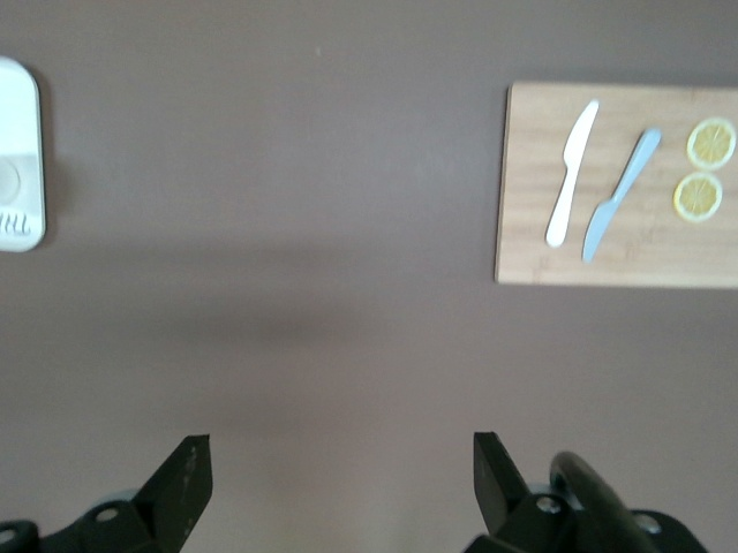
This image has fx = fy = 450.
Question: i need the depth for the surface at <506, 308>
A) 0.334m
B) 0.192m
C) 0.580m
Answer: C)

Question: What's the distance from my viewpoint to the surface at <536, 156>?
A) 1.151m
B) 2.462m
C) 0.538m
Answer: C)

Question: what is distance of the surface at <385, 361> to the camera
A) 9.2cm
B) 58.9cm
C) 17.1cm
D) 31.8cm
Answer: B)

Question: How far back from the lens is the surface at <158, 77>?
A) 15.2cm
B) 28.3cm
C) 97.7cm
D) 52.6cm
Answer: D)

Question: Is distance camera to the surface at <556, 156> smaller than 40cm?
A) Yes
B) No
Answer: B)

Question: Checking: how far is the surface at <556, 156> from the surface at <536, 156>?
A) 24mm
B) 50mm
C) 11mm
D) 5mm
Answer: A)

